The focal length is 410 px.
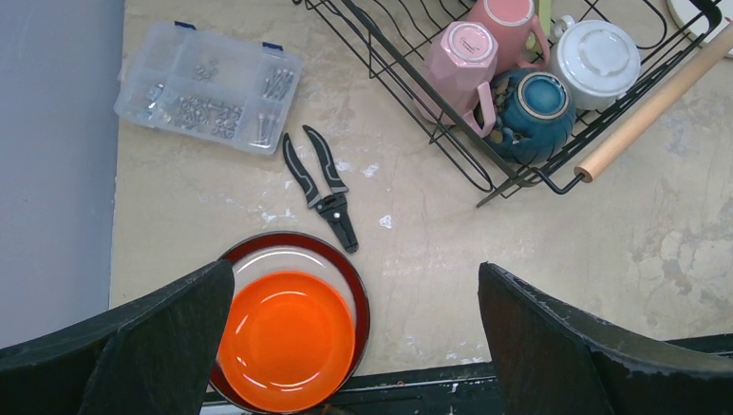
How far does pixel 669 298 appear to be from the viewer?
510 mm

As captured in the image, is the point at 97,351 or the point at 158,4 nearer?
the point at 97,351

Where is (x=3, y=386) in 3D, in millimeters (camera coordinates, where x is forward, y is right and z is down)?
(57, -50, 24)

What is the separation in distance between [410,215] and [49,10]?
474mm

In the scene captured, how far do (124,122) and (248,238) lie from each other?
0.774ft

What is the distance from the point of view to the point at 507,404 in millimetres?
116

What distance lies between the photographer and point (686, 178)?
1.786 feet

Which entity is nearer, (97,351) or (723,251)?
(97,351)

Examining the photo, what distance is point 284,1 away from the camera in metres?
0.581

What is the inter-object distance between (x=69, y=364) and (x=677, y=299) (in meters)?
0.634

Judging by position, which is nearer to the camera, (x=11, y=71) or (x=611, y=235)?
(x=11, y=71)

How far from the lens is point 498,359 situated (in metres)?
0.124

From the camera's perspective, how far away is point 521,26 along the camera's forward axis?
447 mm

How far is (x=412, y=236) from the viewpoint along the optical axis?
0.516 meters

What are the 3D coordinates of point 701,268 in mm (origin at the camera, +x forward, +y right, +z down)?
(519, 435, 79)

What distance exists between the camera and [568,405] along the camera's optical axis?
0.263 feet

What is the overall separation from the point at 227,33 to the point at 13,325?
0.418m

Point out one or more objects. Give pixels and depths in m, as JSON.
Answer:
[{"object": "orange plate", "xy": [285, 342], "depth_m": 0.471}, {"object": "dark red-rimmed plate", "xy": [358, 290], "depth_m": 0.484}, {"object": "teal bowl", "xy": [536, 104], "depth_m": 0.460}, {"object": "white cup", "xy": [595, 59], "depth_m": 0.490}]
